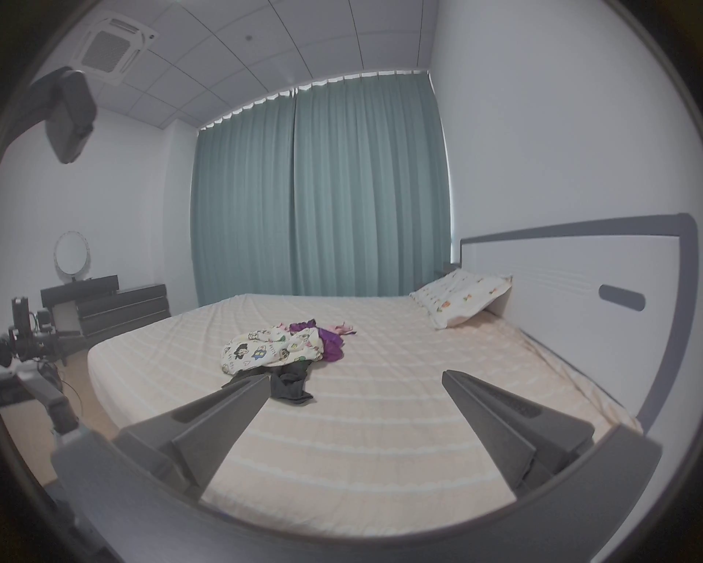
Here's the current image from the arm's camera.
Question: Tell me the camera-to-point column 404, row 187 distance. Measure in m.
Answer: 1.67

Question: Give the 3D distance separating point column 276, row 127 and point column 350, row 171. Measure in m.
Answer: 1.15

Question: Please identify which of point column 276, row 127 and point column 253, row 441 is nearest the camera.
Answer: point column 253, row 441

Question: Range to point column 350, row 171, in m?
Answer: 1.73

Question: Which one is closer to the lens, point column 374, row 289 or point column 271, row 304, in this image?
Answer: point column 271, row 304

